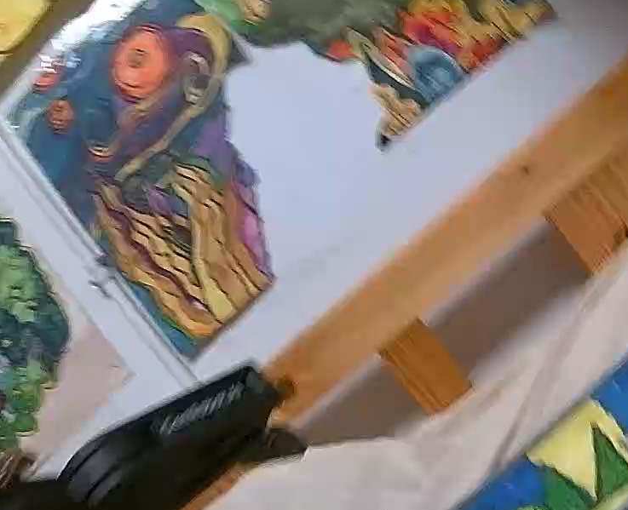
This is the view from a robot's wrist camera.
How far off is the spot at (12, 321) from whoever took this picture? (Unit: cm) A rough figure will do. 68 cm
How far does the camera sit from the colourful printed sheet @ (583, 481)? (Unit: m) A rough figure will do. 0.33 m
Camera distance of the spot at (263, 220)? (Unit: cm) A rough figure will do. 63 cm
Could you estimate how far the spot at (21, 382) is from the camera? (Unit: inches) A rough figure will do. 27 in
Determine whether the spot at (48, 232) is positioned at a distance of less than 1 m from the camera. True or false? true
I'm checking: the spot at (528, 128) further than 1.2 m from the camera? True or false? false
